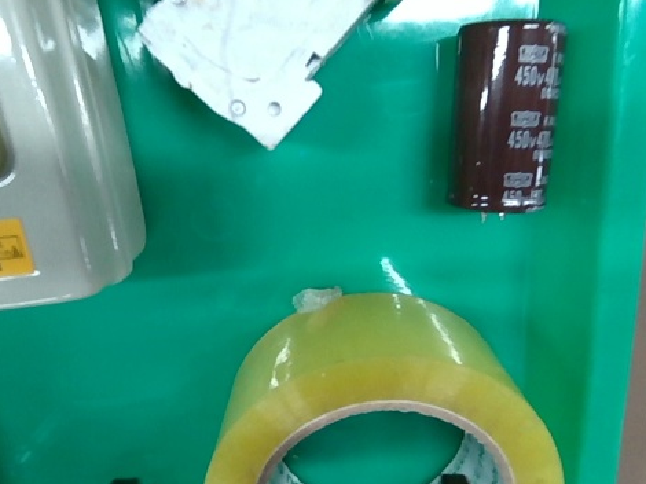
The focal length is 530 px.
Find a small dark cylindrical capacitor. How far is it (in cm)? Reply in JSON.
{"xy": [507, 117], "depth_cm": 14.5}
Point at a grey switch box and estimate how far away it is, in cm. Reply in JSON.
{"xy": [0, 132], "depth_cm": 11.9}
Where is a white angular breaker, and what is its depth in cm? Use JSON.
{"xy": [272, 29], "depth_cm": 12.8}
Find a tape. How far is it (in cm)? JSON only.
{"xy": [384, 469], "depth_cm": 21.4}
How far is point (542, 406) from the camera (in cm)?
19.5
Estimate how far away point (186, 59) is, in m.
0.130
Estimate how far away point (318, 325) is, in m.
0.172
